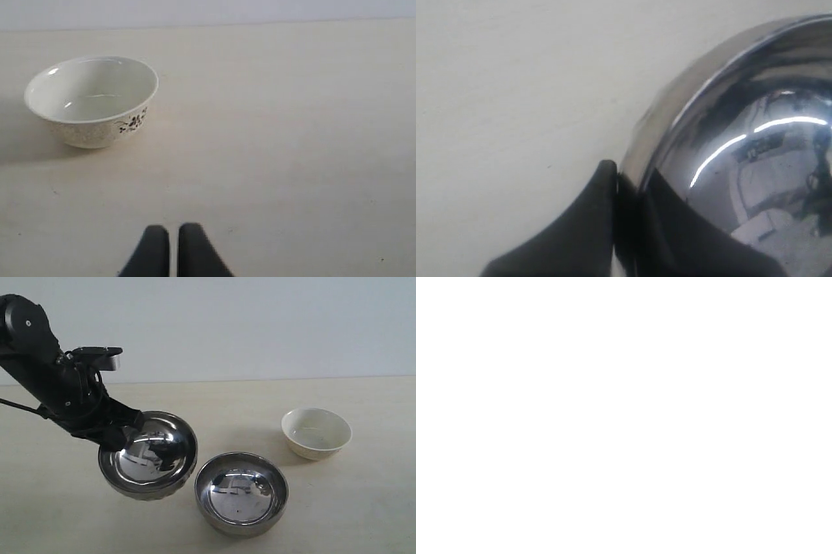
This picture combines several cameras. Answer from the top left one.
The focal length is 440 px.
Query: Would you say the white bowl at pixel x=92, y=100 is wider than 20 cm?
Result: No
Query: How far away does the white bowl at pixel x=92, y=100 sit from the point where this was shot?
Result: The camera is separated from the white bowl at pixel x=92, y=100 by 18.6 in.
